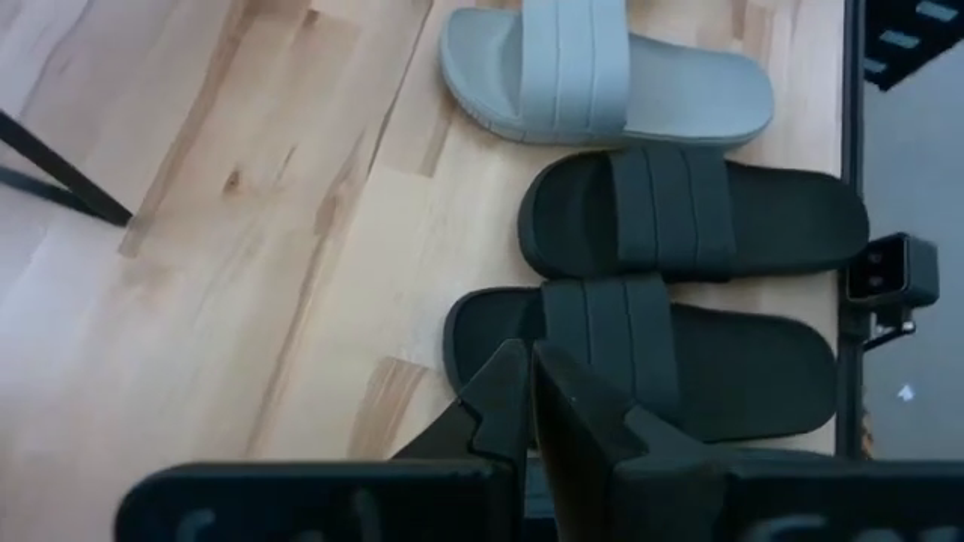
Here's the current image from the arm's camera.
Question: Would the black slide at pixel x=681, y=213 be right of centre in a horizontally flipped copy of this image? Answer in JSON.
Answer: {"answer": "no"}

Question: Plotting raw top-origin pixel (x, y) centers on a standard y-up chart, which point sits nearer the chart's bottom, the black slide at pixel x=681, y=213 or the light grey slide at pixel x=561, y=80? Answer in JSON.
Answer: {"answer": "the light grey slide"}

